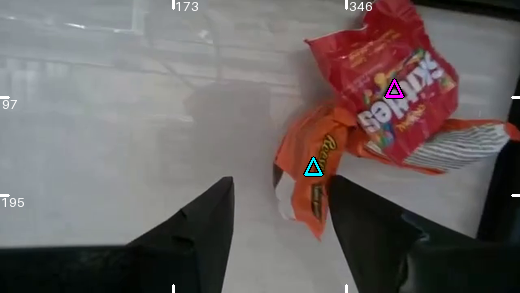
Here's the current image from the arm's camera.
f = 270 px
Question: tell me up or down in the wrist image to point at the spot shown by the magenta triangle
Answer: up

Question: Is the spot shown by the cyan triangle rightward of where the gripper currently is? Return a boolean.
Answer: true

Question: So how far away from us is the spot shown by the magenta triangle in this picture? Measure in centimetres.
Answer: 12 centimetres

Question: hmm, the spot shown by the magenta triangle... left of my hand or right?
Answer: right

